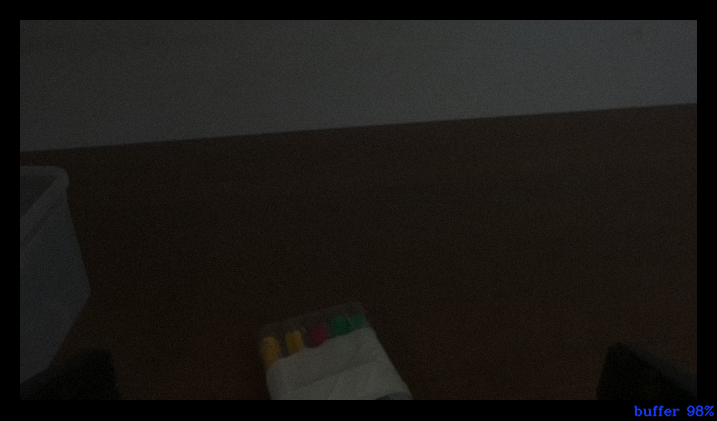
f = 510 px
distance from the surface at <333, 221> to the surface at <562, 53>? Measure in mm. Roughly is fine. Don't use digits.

Three hundred seventy millimetres.

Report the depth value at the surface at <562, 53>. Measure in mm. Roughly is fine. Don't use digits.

Six hundred four millimetres.

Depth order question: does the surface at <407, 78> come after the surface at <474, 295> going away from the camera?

Yes.

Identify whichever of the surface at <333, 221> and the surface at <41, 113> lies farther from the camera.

The surface at <41, 113>.

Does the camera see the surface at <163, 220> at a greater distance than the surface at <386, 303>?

Yes.

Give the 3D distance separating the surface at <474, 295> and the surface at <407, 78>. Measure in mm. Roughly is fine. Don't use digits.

Three hundred twenty-six millimetres.

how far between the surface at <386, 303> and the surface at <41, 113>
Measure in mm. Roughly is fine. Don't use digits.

Four hundred eighty-three millimetres.

